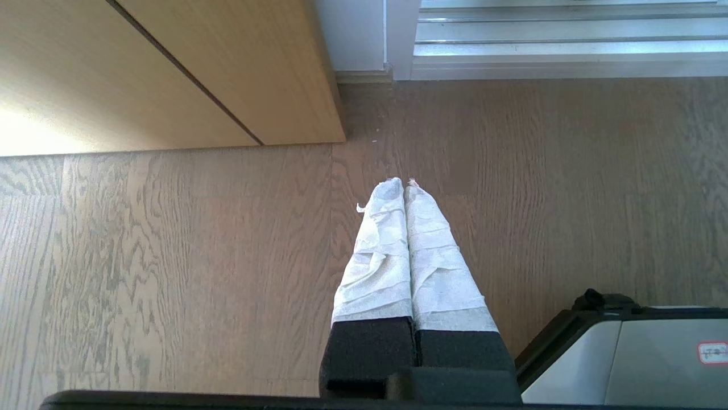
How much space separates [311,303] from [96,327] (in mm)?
380

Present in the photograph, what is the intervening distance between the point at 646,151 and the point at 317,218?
23.82 inches

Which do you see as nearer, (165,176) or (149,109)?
(149,109)

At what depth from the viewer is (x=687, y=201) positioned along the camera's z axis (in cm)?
64.3

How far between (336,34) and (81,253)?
59.4 cm

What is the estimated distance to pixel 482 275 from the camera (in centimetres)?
64.0

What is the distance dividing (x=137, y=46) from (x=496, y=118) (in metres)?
0.56

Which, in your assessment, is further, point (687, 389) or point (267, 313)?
point (267, 313)

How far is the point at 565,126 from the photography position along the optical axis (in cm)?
67.2

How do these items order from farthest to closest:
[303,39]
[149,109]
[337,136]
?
1. [337,136]
2. [149,109]
3. [303,39]

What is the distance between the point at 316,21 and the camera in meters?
0.38

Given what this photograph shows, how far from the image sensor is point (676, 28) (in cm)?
62.0

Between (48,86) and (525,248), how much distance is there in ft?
2.36

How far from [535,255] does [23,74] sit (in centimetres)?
75.0

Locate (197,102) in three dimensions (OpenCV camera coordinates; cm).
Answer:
(-22.3, -14.1, 48.2)

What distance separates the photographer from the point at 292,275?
0.65 m

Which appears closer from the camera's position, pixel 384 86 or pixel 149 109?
pixel 149 109

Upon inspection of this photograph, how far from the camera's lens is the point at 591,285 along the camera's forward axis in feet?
2.07

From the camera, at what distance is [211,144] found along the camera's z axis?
2.115ft

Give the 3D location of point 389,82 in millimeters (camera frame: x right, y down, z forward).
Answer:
(40, -227, 656)

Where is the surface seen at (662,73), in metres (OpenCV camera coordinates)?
(0.538, -0.249, 0.665)

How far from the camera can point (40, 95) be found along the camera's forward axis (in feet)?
1.47

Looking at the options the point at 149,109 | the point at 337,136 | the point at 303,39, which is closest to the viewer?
the point at 303,39
